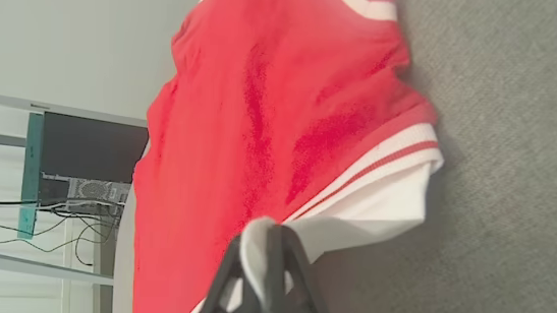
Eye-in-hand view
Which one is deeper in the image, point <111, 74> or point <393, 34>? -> point <111, 74>
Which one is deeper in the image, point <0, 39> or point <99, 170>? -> point <99, 170>
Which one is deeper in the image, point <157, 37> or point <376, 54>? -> point <157, 37>
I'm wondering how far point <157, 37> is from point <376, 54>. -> approx. 70.1 cm
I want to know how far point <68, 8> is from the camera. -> approx. 75.8 cm
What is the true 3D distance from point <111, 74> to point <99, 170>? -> approx. 59.0 cm
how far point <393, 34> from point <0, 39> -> approx. 78.1 cm
